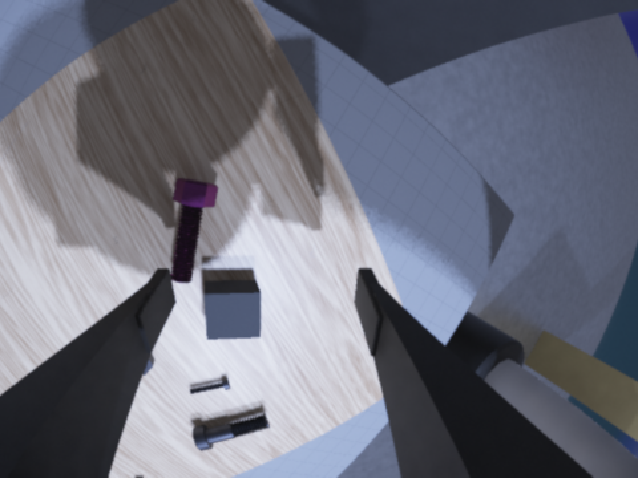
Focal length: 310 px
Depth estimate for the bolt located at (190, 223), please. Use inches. Somewhere near 5.6 in.
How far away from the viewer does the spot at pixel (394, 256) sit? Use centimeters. It's roughly 20.1 cm from the lens.
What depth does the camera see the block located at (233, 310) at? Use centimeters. 15.1 cm or so.
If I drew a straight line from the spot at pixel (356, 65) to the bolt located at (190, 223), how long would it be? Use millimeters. It comes to 131 mm.
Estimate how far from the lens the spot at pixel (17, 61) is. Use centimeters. I'd say 9.8 cm.
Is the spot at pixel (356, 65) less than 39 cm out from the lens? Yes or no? yes
